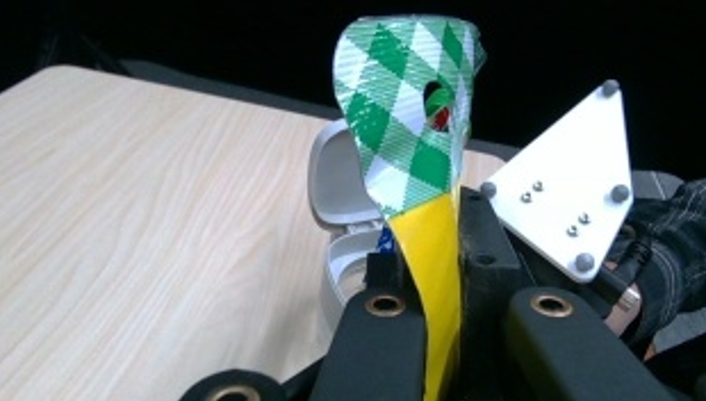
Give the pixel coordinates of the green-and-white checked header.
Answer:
(406, 110)

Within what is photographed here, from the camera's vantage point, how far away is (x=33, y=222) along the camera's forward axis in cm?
45.0

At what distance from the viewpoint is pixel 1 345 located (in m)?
0.359

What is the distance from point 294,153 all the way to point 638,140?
1297mm

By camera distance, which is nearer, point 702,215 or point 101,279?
point 702,215

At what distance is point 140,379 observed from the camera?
349 millimetres

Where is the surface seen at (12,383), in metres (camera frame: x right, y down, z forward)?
(-0.219, 0.119, 0.339)

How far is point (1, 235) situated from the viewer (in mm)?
435

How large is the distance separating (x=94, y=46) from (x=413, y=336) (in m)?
1.763

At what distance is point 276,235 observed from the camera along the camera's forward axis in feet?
1.537

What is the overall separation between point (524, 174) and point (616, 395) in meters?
0.148

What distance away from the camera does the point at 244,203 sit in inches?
19.62

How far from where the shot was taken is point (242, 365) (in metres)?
0.364

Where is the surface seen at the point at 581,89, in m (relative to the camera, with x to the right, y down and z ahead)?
(0.662, -0.320, 1.372)

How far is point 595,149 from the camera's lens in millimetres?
191

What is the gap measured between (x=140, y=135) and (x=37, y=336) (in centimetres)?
25.9

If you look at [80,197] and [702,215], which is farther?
[80,197]

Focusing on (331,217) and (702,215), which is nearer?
(331,217)
